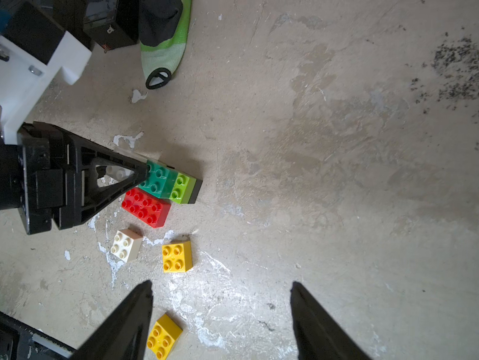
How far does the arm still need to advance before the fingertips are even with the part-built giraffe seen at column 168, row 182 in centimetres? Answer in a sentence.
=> Measured along the approach axis, the fingertips are short of the part-built giraffe seen at column 168, row 182 by 14.9 cm.
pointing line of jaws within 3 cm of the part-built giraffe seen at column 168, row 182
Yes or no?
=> No
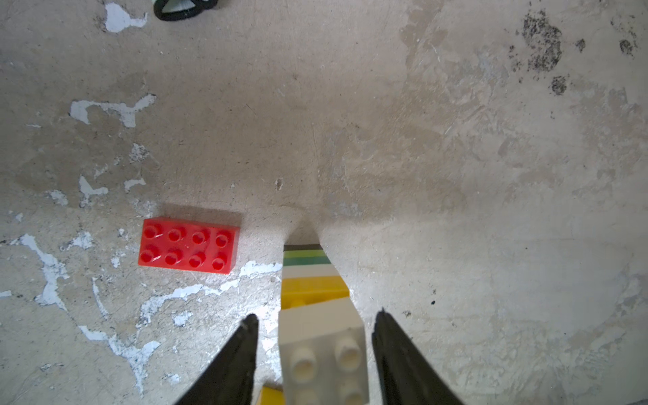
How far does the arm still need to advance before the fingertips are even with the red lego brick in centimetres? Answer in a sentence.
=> Measured along the approach axis, the fingertips are short of the red lego brick by 7.3 cm.
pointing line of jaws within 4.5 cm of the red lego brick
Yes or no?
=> No
